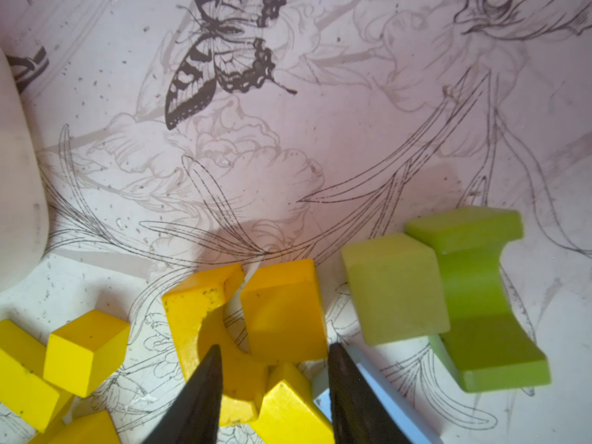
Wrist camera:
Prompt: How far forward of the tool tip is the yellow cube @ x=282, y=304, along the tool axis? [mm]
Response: 9 millimetres

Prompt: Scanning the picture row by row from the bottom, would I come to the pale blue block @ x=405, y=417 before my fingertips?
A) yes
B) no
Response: A) yes

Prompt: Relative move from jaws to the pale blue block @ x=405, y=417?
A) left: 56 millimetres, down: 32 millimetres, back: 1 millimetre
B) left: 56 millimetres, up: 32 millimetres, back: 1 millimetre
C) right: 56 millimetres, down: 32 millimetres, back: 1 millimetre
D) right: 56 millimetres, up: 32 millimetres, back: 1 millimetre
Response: C) right: 56 millimetres, down: 32 millimetres, back: 1 millimetre

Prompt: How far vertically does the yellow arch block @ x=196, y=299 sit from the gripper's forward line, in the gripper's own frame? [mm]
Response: Up: 14 millimetres

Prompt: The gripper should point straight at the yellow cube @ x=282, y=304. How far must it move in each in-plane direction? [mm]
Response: Right: 2 millimetres, up: 18 millimetres

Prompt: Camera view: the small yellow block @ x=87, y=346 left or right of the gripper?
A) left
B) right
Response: A) left

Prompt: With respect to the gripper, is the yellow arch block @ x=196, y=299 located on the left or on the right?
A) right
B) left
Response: B) left

